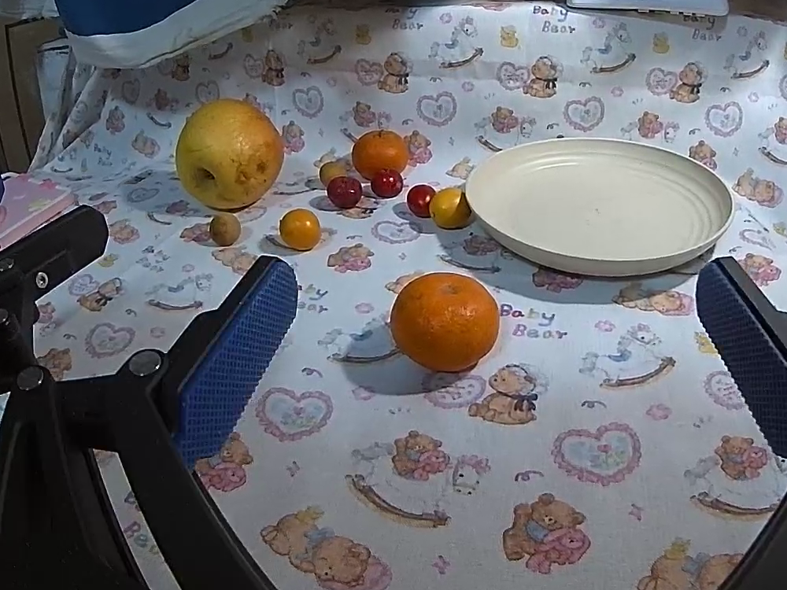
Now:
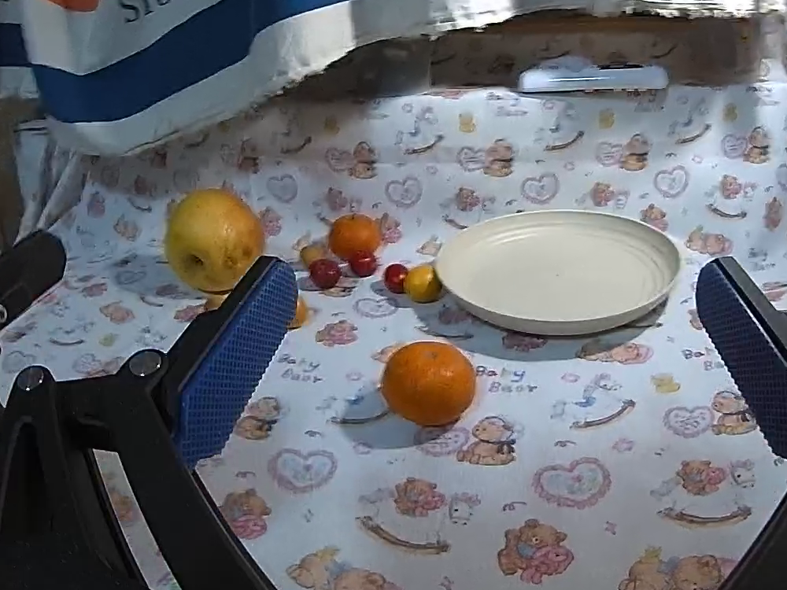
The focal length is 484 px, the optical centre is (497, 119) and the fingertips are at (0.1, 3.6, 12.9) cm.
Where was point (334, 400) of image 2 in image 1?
[338, 334]
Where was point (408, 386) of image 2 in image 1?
[420, 325]
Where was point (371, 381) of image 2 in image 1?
[381, 314]
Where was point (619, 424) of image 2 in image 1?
[656, 386]
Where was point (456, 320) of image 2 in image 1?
[484, 251]
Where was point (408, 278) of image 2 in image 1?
[434, 201]
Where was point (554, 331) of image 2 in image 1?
[591, 271]
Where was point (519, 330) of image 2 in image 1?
[552, 267]
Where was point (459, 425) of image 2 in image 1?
[475, 372]
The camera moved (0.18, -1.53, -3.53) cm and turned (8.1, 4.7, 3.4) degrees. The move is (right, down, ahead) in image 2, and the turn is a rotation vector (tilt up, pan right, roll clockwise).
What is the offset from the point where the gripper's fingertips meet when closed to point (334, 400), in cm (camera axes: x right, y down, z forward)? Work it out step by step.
In image 1: (338, 334)
Lens distortion: too large to triangulate
Depth ≈ 23.9 cm
Right of the camera ≈ -9.6 cm
Down from the camera ≈ 16.5 cm
Offset = (right, down, depth) - fingertips = (-9.6, 16.5, 23.9) - (0.1, 3.6, 12.9) = (-9.7, 12.9, 11.0) cm
Would closing now pinch that exact spot? no
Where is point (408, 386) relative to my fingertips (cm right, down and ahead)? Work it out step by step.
In image 1: (420, 325)
Lens distortion: too large to triangulate
Depth ≈ 21.4 cm
Right of the camera ≈ -4.5 cm
Down from the camera ≈ 13.4 cm
Offset = (right, down, depth) - fingertips = (-4.5, 13.4, 21.4) - (0.1, 3.6, 12.9) = (-4.6, 9.8, 8.5) cm
Would closing now pinch that exact spot? no
